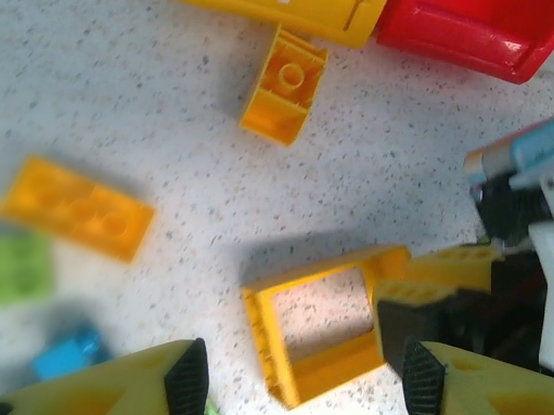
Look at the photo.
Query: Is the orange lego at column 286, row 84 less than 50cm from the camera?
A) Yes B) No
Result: A
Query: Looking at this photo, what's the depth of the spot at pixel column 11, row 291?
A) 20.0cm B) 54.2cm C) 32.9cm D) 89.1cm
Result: A
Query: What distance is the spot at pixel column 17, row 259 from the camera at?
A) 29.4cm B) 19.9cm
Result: B
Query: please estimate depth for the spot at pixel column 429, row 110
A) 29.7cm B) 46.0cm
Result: A
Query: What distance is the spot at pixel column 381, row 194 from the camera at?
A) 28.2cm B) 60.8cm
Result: A
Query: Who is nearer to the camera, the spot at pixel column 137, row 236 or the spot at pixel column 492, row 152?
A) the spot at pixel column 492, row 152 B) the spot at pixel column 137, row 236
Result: A
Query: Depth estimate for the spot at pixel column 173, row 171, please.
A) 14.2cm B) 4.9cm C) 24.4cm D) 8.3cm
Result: C
